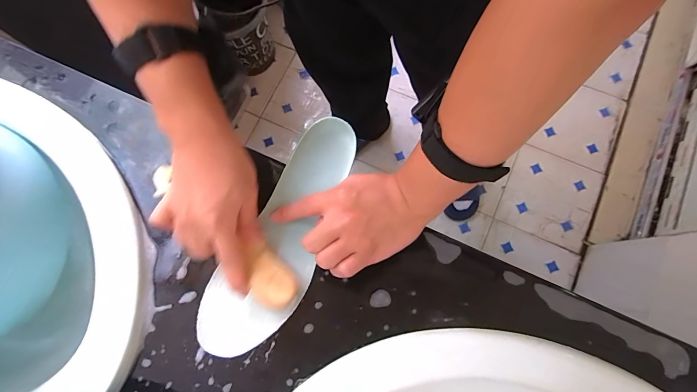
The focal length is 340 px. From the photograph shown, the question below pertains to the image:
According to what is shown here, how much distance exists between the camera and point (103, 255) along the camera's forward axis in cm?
36.1

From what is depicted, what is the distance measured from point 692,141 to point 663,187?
160 mm

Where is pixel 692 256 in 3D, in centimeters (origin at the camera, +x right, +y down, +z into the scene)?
(78.7, 13.8, 78.0)

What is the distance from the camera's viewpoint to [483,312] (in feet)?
1.144

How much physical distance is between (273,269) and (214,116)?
15.7 centimetres

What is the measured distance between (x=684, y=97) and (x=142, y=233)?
1.615 meters

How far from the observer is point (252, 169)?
330 mm

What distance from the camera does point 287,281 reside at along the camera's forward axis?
1.122 ft

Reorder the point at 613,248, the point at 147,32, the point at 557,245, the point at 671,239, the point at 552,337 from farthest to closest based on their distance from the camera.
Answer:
the point at 557,245, the point at 613,248, the point at 671,239, the point at 552,337, the point at 147,32

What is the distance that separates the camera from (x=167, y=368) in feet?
1.130

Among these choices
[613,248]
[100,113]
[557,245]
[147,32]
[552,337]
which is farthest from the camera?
[557,245]

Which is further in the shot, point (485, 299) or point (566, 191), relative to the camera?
point (566, 191)

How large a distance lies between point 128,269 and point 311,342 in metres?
0.204

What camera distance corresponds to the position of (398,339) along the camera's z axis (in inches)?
13.52

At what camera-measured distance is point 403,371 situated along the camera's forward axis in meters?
0.337

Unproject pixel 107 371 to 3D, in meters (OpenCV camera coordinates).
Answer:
(-0.234, 0.170, 0.331)

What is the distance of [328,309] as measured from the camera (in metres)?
0.355

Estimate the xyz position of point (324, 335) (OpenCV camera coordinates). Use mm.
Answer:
(-24, 143, 348)

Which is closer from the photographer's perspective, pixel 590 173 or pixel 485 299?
pixel 485 299

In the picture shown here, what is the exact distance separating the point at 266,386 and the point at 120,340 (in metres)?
0.151

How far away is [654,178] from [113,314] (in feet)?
4.768

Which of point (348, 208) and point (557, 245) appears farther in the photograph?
point (557, 245)

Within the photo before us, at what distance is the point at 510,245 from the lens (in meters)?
1.106
